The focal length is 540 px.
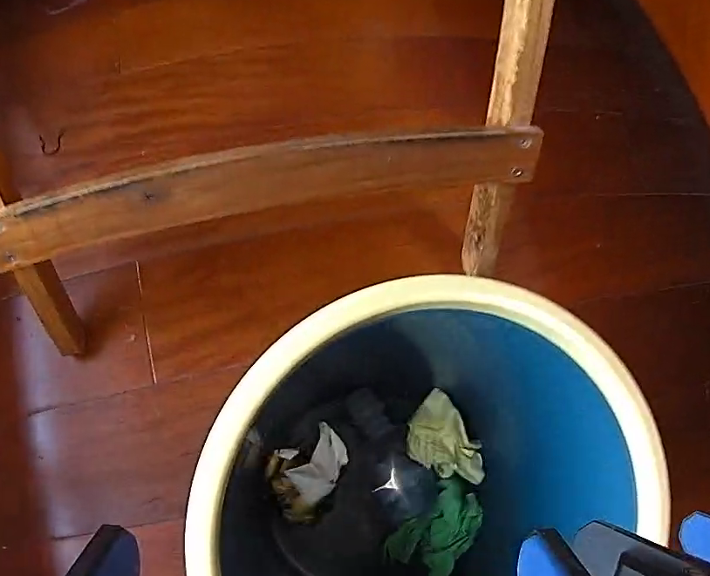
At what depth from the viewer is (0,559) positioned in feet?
1.234

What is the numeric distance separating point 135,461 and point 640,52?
0.870 metres

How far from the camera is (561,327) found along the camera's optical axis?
0.819 feet

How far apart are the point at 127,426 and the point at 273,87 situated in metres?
0.392

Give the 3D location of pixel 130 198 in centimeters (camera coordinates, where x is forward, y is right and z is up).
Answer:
(31.7, -14.0, 6.1)

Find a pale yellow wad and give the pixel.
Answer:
[443, 434]

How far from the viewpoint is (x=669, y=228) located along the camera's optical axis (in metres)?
0.598

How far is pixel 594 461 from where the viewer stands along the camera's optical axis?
10.87 inches

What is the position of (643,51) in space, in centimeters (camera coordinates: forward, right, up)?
(69.6, 44.4, 39.1)

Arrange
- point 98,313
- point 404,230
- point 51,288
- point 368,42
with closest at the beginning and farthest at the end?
point 51,288
point 98,313
point 404,230
point 368,42

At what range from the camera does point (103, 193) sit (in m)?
0.306

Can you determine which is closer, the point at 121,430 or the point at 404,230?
the point at 121,430

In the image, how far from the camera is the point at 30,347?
0.441 meters

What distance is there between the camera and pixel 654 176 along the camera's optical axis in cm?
61.9

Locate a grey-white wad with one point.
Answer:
[309,470]

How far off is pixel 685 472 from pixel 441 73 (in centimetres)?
54.9

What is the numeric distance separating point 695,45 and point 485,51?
275 mm

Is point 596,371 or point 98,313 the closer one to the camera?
point 596,371

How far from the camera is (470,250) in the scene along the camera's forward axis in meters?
0.509

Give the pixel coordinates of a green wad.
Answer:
(436,536)
